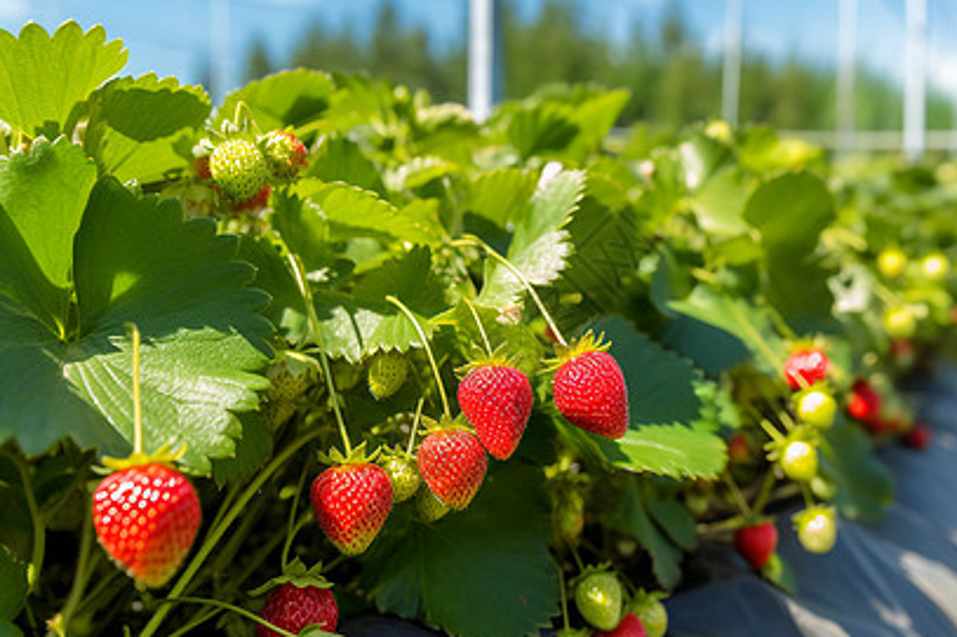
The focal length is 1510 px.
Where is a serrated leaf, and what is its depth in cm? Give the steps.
Position in the image: (476, 565)
Edge pixels: (379, 607), (549, 532)
Apparent size = √((549 − 379)² + (607 − 532)²) = 186 px
Actual size ≈ 7.1 cm
Depth = focal length × actual size ÷ apparent size = 1510 × 7.1 ÷ 186 = 57.6 cm
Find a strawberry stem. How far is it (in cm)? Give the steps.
Position in the image: (320, 344)
Edge pixels: (292, 252), (351, 454)
Apparent size = √((351 − 292)² + (454 − 252)²) = 210 px
Actual size ≈ 7.4 cm
Depth = focal length × actual size ÷ apparent size = 1510 × 7.4 ÷ 210 = 53.2 cm
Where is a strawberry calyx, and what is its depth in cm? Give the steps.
Position in the image: (144, 459)
Edge pixels: (104, 464), (186, 450)
Apparent size = √((186 − 104)² + (464 − 450)²) = 83 px
Actual size ≈ 2.4 cm
Depth = focal length × actual size ÷ apparent size = 1510 × 2.4 ÷ 83 = 43.7 cm
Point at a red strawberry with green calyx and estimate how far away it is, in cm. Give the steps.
Position in the image: (146, 515)
Edge pixels: (139, 454), (154, 586)
Apparent size = √((154 − 139)² + (586 − 454)²) = 133 px
Actual size ≈ 3.7 cm
Depth = focal length × actual size ÷ apparent size = 1510 × 3.7 ÷ 133 = 42.0 cm
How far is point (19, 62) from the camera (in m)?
0.49
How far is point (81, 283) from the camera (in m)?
0.49
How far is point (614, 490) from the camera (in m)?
0.69
